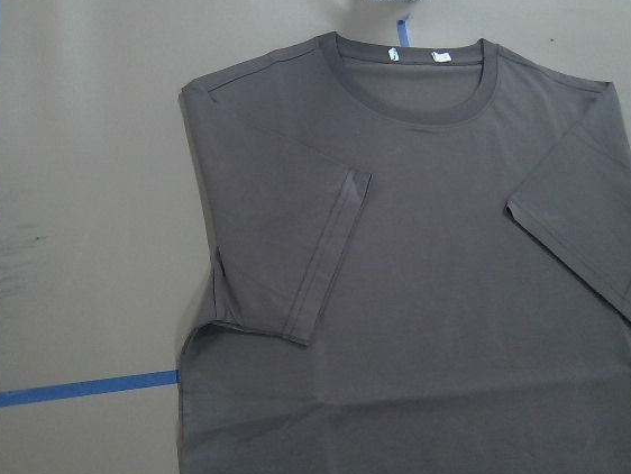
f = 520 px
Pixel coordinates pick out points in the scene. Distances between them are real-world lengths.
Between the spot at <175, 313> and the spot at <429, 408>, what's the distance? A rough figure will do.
The distance is about 213 mm.
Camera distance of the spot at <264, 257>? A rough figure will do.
Roughly 435 mm from the viewpoint.
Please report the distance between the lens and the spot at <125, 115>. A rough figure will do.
About 462 mm from the camera.
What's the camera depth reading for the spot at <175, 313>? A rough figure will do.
About 403 mm from the camera.
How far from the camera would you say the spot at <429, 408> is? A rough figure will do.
I'd estimate 413 mm.
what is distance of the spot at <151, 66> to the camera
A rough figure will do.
About 486 mm from the camera.
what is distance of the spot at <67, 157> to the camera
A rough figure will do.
The spot at <67, 157> sits about 436 mm away.
